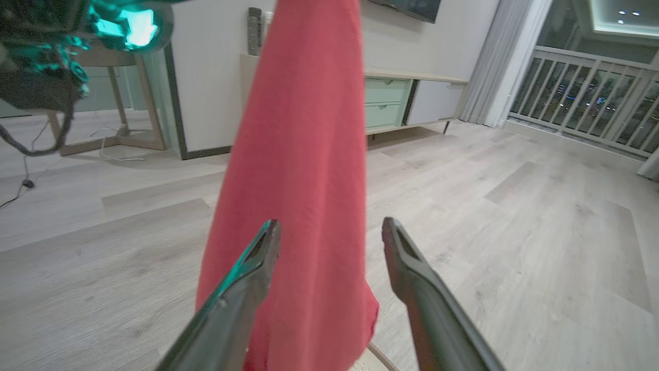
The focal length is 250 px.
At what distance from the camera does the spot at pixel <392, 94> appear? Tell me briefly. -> Roughly 1.70m from the viewpoint.
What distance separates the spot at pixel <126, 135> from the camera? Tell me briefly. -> Maybe 1.47m.
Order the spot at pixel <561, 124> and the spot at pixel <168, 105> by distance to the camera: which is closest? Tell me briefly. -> The spot at pixel <168, 105>, by the look of it.
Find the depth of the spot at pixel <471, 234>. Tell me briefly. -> Around 1.13m.
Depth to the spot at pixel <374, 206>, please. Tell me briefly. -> Depth: 1.20m.
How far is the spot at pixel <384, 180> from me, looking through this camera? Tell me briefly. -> Looks like 1.47m.
